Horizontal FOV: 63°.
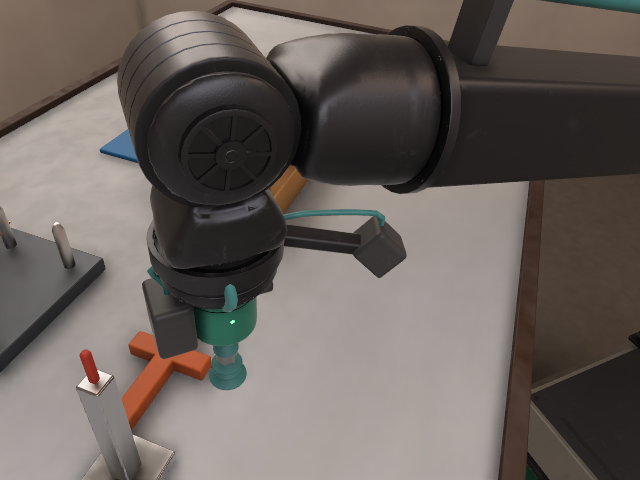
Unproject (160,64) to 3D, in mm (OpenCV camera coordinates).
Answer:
(-59, -65, 194)

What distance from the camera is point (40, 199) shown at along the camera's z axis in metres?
0.689

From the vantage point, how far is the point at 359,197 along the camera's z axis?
74.2cm

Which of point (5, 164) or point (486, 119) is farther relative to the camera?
point (5, 164)

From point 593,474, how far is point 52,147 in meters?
1.123

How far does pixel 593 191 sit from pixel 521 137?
2244 millimetres

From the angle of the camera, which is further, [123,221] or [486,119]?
[123,221]

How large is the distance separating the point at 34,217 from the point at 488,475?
0.593 m

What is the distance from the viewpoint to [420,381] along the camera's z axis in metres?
0.513

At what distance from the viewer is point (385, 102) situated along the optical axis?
0.734 feet

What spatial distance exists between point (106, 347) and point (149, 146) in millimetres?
383

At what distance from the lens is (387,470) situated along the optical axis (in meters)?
0.442

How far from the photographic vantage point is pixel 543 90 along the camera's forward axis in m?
0.258

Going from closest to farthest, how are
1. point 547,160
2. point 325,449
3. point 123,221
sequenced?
point 547,160 → point 325,449 → point 123,221

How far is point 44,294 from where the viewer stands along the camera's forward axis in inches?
21.30

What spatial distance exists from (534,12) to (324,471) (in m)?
2.219

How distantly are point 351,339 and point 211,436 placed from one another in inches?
6.71

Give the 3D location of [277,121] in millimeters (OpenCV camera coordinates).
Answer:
(-17, -46, 205)

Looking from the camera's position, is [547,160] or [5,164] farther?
[5,164]

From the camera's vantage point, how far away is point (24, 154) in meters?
0.767

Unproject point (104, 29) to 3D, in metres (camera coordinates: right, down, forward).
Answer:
(-1.055, -1.030, 2.564)

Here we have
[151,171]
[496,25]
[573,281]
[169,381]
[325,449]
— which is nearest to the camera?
[151,171]

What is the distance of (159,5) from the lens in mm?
2717
